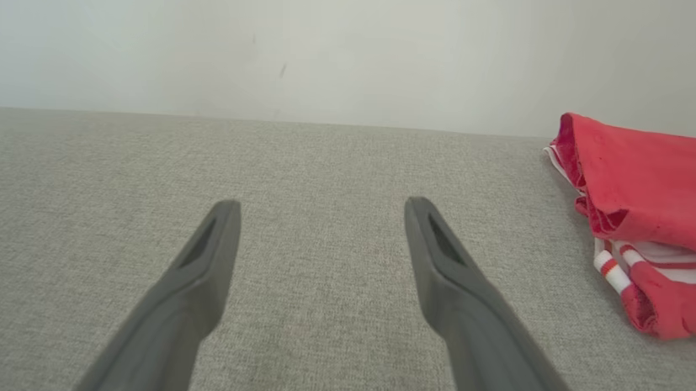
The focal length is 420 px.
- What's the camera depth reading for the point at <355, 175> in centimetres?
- 26.2 cm.
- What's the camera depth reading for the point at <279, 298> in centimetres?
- 17.3 cm.
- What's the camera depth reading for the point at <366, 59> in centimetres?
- 47.6 cm.
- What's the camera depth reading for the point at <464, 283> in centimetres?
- 8.2 cm.
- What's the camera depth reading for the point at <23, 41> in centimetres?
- 50.5 cm.
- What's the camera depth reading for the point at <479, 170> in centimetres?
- 28.3 cm.
